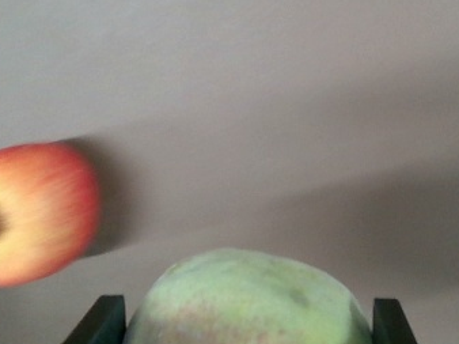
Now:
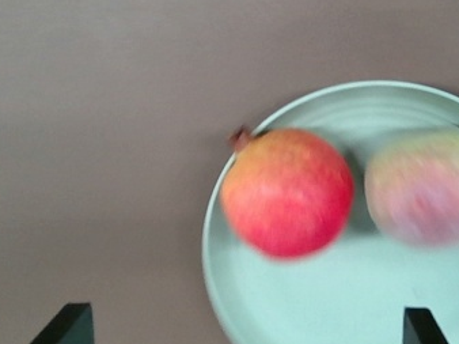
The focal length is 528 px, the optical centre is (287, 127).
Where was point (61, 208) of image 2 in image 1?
[404, 115]
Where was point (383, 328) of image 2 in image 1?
out of view
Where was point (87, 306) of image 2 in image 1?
on the gripper
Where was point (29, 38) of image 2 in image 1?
out of view
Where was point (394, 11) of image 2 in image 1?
out of view
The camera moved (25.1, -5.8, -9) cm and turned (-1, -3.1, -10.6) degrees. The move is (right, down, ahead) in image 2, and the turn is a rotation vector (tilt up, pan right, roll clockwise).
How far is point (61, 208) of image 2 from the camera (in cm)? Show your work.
Same point in image 1: (404, 115)
Lens distortion: small
Corrected for the turn = (404, 115) rotated by (1, 3.1, 10.6) degrees = (435, 130)
Disparity in x = 435 − 61 = 374 px
Pixels from centre = 435 − 287 = 148 px
Depth = (focal length × move right − pixels from centre × move ahead) / disparity = (528 × 25.1 − 148 × (-9)) / 374 = (13252.8 − (-1332)) / 374 = 14584.8 / 374 = 39.0 cm
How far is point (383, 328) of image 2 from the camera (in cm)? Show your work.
Same point in image 1: out of view, so can't triangulate
Estimated depth ≈ 36.0 cm
